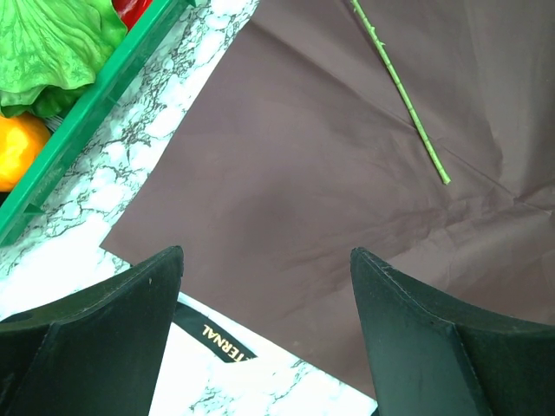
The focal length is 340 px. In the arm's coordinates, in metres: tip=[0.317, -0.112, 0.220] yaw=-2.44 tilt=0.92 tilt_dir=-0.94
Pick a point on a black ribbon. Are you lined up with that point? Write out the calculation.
Black ribbon: pixel (221, 344)
Where the gripper would land, going straight down: (256, 239)
Error right in the image ≈ -0.036 m
Error up in the image ≈ -0.108 m
Image right, in the arm's axes = (cos(yaw), sin(yaw)) = (cos(-2.44), sin(-2.44)) = (-0.764, -0.645)
Image up, in the arm's axes = (-sin(yaw), cos(yaw)) = (0.645, -0.764)
Move = error right × image right + error up × image up = -0.036 × (-0.764, -0.645) + (-0.108) × (0.645, -0.764) = (-0.042, 0.106) m
Goal = tip + move = (0.317, -0.112) + (-0.042, 0.106) = (0.275, -0.006) m
Distance to move = √((-0.042)² + 0.106²) = 0.114 m
Lined up (within 0.02 m)? 0.114 ≥ 0.02, so no
